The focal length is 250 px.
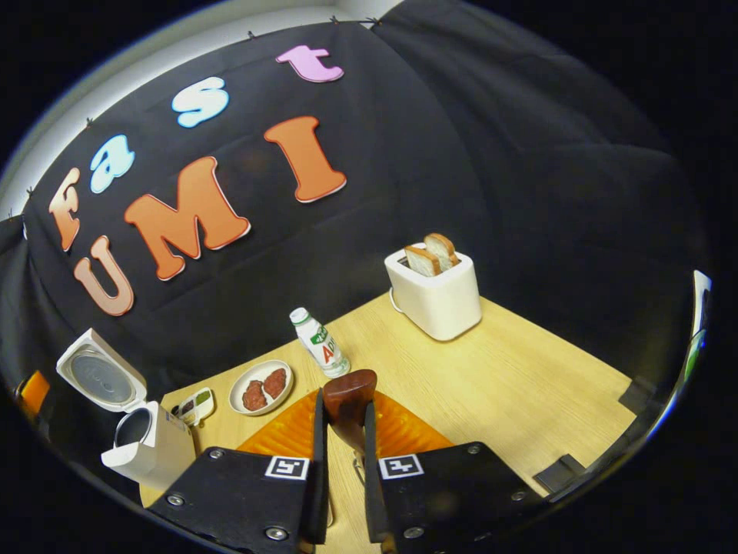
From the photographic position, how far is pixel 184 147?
476 millimetres

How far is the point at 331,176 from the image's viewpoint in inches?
26.30

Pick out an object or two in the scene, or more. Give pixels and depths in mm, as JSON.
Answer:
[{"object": "bench", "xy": [523, 369], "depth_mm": 325}]

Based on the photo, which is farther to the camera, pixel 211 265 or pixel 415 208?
pixel 415 208

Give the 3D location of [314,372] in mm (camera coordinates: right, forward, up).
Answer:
(-126, 542, -260)

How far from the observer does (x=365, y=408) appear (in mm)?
114

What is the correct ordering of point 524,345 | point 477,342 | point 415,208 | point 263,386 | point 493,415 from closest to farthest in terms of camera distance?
point 493,415 → point 524,345 → point 477,342 → point 263,386 → point 415,208

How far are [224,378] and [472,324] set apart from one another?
74.3 cm

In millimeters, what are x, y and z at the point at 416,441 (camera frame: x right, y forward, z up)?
(22, 80, -78)

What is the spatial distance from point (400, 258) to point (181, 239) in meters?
0.619

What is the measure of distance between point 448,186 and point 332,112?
0.468 metres

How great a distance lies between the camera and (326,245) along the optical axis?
2.385 ft

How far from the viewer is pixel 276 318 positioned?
741mm

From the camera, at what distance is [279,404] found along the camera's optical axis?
46.0 cm

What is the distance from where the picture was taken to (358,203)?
72.2 centimetres

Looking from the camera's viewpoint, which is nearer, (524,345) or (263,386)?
(524,345)

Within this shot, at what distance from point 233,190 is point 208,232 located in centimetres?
15.7

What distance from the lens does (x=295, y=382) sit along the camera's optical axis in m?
0.530
